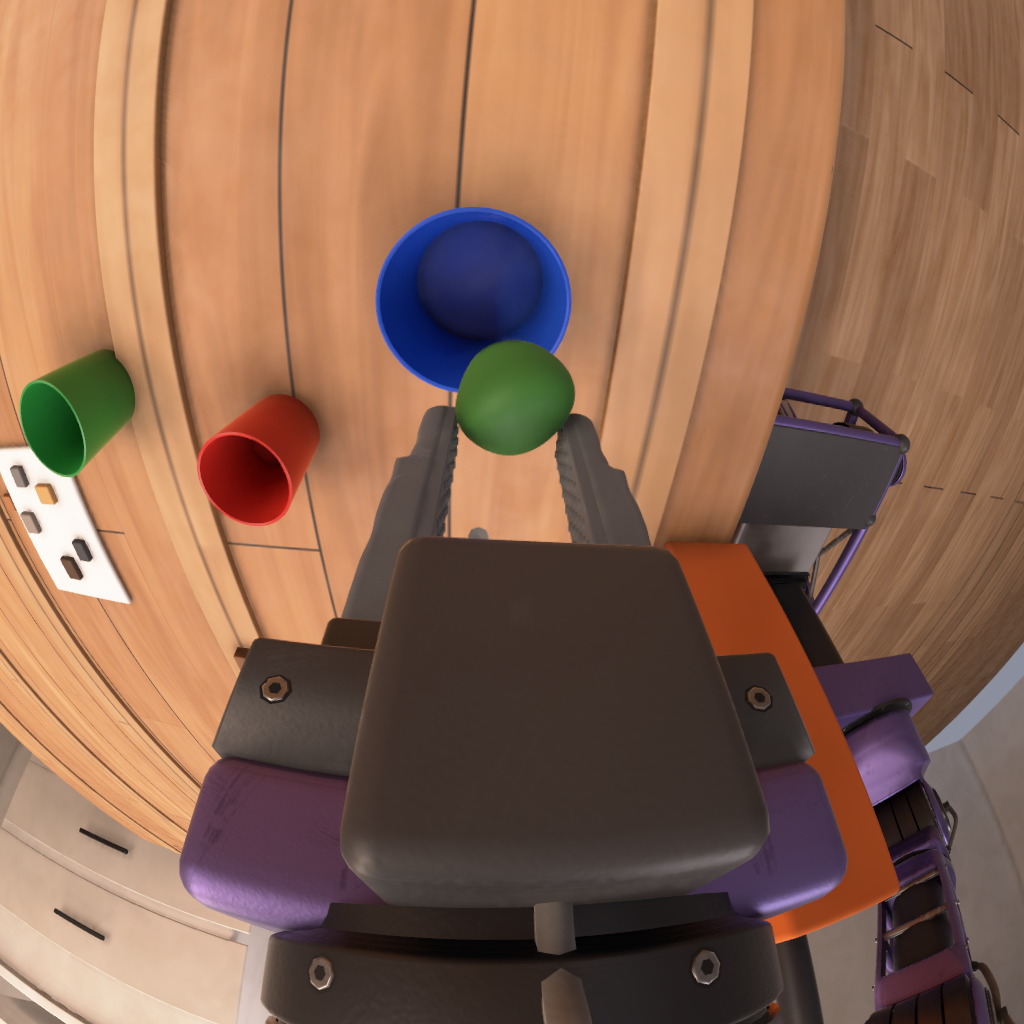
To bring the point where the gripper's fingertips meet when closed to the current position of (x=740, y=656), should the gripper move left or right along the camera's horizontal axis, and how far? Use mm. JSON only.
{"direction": "right", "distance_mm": 37}

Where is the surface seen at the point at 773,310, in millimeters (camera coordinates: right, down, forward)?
(172, -133, 266)

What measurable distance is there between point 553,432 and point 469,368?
35 mm

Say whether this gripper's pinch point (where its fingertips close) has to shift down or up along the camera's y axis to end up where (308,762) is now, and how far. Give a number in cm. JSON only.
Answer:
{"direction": "down", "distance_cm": 5.8}

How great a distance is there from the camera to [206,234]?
0.747 ft

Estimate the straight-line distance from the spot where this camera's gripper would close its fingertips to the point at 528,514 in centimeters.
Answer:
19.5

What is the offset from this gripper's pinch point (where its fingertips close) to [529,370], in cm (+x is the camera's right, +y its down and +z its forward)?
(0.7, -1.3, -2.9)

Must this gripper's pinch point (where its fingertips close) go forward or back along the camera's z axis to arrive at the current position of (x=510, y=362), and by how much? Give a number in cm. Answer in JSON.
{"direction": "back", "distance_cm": 2.6}

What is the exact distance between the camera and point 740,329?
276 mm

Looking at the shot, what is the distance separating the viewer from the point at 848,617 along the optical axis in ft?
5.653

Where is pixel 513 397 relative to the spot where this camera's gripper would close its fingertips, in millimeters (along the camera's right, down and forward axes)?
(2, -5, -31)

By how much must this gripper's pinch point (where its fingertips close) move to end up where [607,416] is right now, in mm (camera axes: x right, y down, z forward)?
(63, -34, 138)

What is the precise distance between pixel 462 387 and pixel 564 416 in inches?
1.35

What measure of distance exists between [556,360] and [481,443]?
0.036m

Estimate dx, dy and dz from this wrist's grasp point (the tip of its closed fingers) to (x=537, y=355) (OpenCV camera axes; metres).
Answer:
(0.009, -0.020, -0.022)

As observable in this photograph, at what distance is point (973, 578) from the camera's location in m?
1.657

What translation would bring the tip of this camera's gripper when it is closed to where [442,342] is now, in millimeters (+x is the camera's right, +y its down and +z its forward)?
(-37, -66, 88)

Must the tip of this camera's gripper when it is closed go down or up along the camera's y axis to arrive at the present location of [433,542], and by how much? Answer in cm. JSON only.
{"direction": "down", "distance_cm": 3.1}

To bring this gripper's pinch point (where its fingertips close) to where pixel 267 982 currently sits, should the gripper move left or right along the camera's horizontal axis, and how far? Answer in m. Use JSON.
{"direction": "left", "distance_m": 0.024}

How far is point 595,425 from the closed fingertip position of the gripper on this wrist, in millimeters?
164
